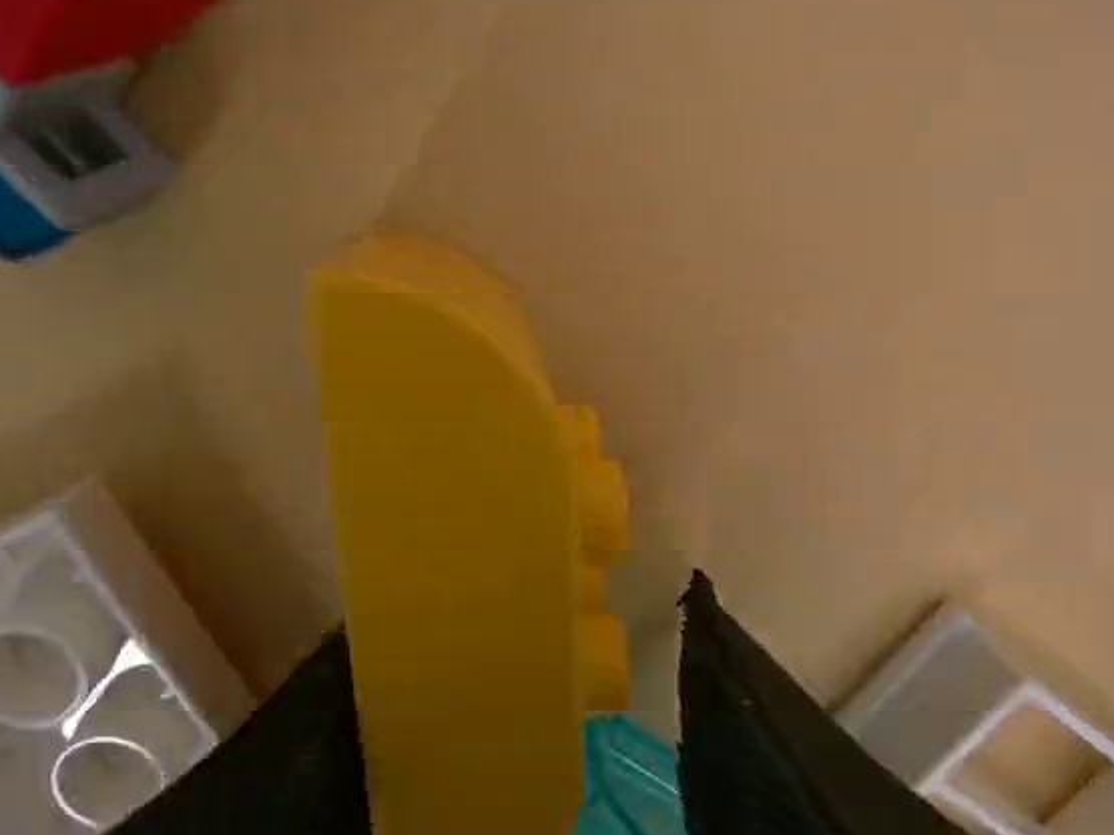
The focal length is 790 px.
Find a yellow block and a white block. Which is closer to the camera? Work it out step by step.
Yellow block: pixel (442, 536), depth ≈ 6.7 cm
White block: pixel (165, 601), depth ≈ 9.2 cm
Comparison: 6.7 < 9.2
Answer: yellow block
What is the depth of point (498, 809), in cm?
7.4
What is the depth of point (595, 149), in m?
0.085
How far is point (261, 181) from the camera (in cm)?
8.5
